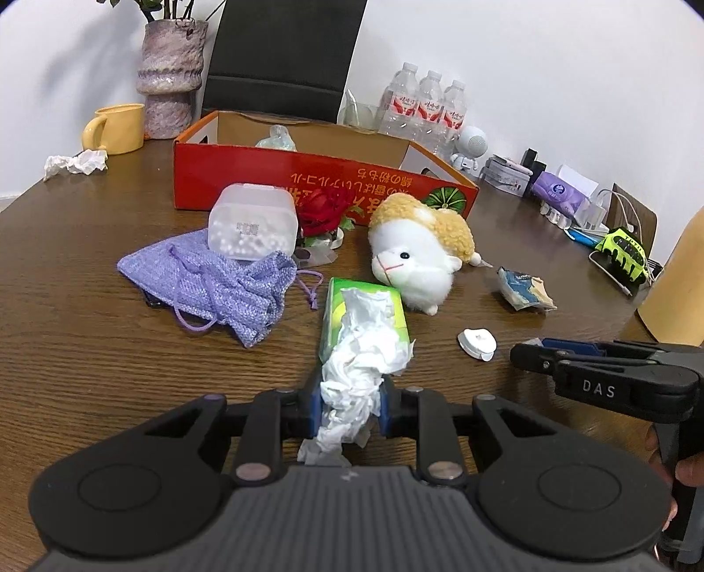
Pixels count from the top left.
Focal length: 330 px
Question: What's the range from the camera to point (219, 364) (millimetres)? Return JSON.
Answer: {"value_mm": 172}

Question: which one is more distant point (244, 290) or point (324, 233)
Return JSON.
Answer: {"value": "point (324, 233)"}

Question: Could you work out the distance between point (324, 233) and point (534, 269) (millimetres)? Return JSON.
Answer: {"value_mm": 291}

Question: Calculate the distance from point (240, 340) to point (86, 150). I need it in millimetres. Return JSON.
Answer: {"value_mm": 450}

